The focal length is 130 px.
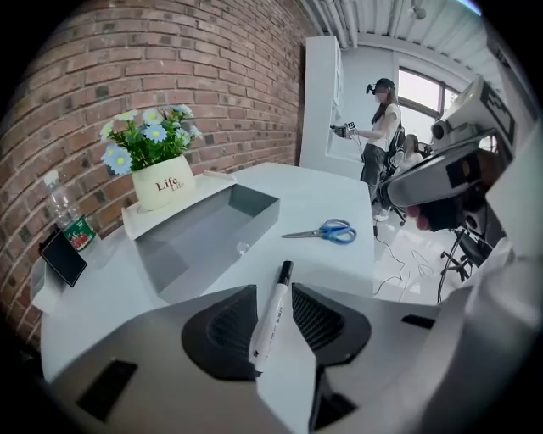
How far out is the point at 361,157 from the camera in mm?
1070

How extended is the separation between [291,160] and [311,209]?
3.366 ft

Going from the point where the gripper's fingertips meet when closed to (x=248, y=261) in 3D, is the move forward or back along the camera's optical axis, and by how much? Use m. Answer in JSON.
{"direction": "forward", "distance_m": 0.087}

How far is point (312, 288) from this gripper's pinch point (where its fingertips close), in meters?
0.029

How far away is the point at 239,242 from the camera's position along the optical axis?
0.609 feet

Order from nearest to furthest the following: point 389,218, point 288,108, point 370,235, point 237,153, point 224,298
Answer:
point 224,298, point 370,235, point 237,153, point 288,108, point 389,218

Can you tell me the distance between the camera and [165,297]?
0.098 metres

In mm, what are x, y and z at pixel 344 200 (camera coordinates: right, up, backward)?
(224, 59, -373)

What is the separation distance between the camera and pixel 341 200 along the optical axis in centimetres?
37.3

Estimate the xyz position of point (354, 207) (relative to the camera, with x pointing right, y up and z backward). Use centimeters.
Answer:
(23.9, 3.5, -34.2)

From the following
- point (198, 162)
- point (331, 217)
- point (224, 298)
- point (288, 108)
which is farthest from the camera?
point (288, 108)

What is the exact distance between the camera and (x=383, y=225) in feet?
4.873

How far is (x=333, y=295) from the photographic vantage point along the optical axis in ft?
0.256

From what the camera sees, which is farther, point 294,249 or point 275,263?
point 294,249

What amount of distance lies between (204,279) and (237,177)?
475 mm

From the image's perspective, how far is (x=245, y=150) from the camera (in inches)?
25.80

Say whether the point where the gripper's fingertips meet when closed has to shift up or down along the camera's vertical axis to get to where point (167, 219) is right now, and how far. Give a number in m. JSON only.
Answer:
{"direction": "up", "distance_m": 0.052}

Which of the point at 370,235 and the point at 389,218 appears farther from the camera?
the point at 389,218

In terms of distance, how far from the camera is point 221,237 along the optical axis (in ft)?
0.758

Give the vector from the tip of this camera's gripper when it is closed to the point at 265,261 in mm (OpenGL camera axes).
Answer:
(-19, -15, -89)

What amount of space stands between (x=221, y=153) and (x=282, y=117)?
635 mm

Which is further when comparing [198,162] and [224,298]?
[198,162]

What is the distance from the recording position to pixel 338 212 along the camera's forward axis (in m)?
0.319

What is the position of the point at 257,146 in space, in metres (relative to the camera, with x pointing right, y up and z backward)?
(-0.095, 0.446, -0.720)

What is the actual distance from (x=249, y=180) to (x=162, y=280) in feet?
1.452

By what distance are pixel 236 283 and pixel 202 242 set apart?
0.353ft

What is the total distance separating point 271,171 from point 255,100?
439 mm
